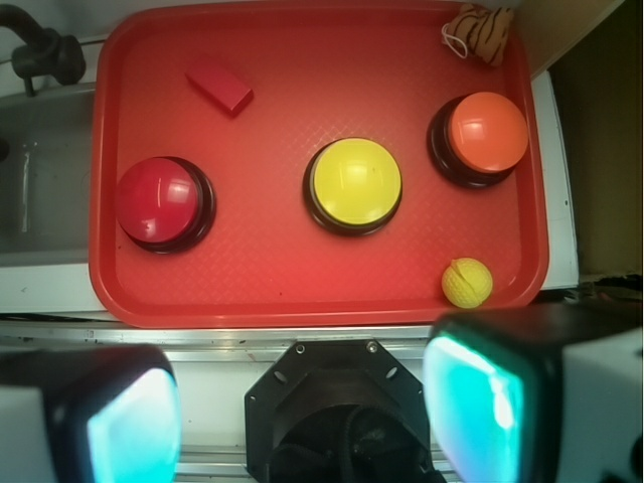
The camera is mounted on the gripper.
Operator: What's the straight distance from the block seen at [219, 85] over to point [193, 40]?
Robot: 64 mm
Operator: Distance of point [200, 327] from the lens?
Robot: 285 mm
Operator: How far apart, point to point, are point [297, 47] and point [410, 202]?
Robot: 182 mm
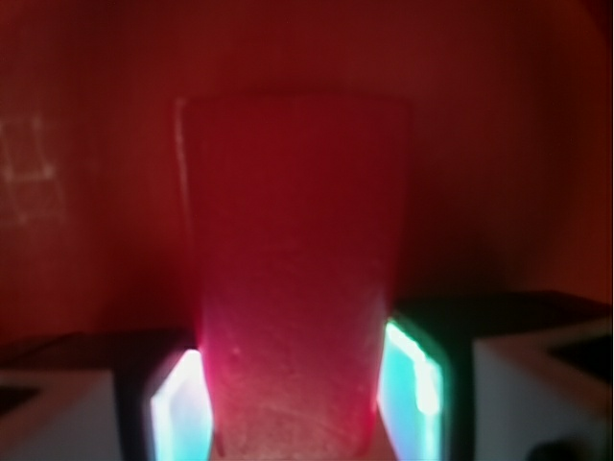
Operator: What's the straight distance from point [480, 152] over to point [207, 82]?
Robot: 59 mm
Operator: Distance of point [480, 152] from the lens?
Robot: 67 mm
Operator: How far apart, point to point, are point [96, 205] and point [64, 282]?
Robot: 20 mm
